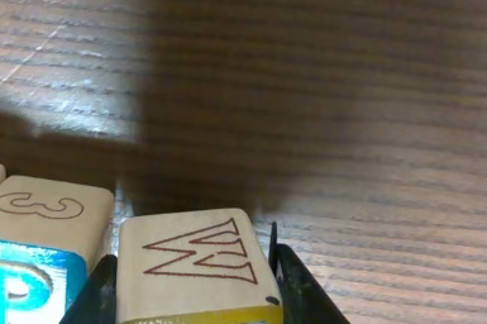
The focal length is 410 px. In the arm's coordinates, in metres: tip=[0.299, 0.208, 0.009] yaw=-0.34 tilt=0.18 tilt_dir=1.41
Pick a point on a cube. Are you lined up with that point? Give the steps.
Cube: at (199, 305)
Spot straight below the gripper: (184, 290)
Gap right in the picture ≈ 0.003 m
Gap up in the picture ≈ 0.012 m (as if seen from straight overhead; perspective puts the point's pixel below the landing spot)
Picture right, in the arm's axes = (cos(yaw), sin(yaw)) = (cos(-0.34), sin(-0.34)) = (0.943, -0.333)
Picture up, in the arm's axes = (-sin(yaw), cos(yaw)) = (0.333, 0.943)
Move = gap right × picture right + gap up × picture up = 0.003 × (0.943, -0.333) + 0.012 × (0.333, 0.943) = (0.007, 0.010) m
Goal = tip + move = (0.299, 0.208) + (0.007, 0.010) = (0.306, 0.218) m
Length of the move = √(0.007² + 0.010²) = 0.012 m
Lined up (within 0.02 m)? 0.012 < 0.02, so yes
